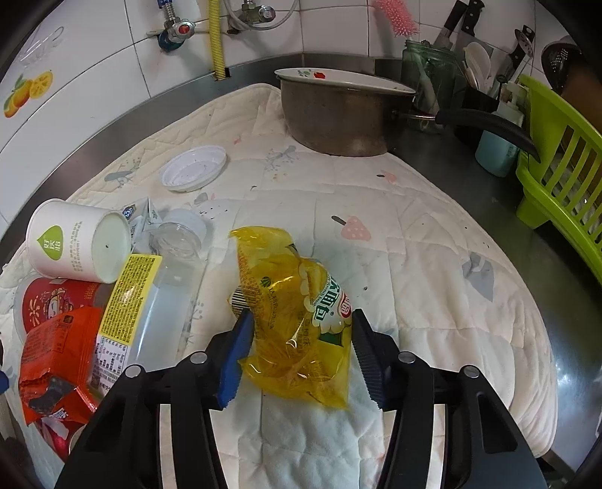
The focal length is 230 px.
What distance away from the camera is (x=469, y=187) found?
235 millimetres

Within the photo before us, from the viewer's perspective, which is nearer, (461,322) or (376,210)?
(461,322)

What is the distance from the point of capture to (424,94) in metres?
0.283

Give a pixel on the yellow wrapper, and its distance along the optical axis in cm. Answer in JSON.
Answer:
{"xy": [301, 301], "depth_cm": 10.6}

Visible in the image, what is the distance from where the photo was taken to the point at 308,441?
0.105 meters

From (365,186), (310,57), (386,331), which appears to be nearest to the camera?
(386,331)

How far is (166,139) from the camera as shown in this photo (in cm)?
27.9

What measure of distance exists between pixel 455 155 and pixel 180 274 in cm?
40.7

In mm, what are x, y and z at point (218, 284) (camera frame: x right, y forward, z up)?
(-65, 174, -23)

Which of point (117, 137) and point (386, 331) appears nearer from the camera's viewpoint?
point (386, 331)

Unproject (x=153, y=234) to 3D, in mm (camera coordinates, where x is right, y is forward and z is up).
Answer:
(-106, 144, 15)

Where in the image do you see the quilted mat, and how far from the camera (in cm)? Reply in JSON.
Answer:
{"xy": [433, 263], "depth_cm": 16.6}

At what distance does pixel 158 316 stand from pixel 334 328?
0.144 m

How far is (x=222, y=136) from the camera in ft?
1.049

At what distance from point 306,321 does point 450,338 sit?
0.352 ft

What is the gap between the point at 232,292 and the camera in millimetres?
169

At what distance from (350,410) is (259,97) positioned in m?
0.444

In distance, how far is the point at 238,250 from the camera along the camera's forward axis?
0.129 meters

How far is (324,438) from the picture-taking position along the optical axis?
105 mm
